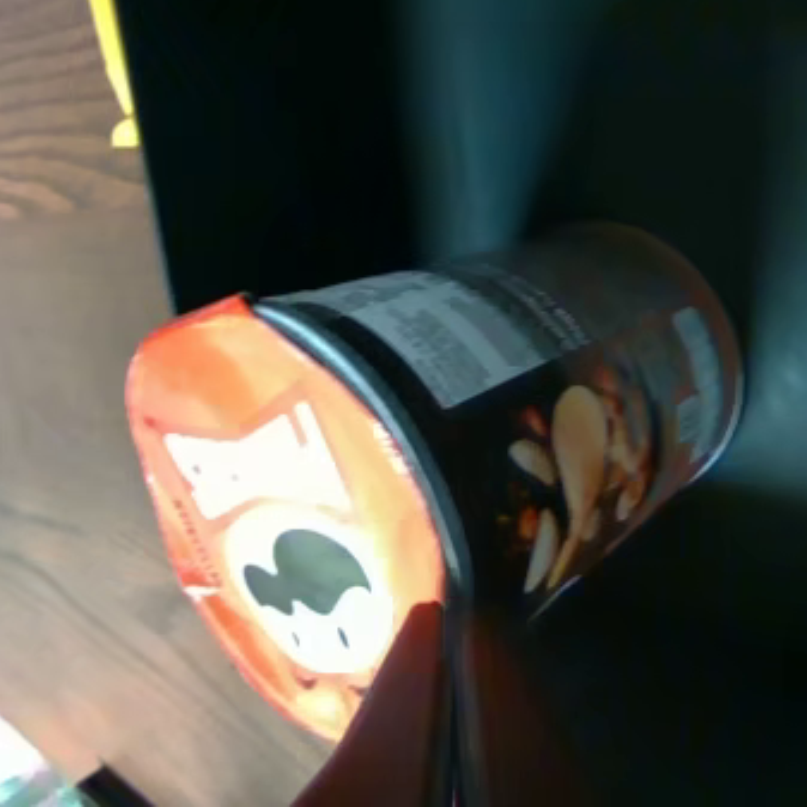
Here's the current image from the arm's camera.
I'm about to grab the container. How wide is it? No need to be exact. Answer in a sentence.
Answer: To grasp the container, the gripper must open about 55 millimeters.
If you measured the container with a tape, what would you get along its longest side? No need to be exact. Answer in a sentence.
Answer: The true length of the container, not its pixel size, is 117 millimeters.
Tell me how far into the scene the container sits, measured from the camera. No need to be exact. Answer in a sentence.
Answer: From where the picture was taken, the container is about 97 millimeters away.
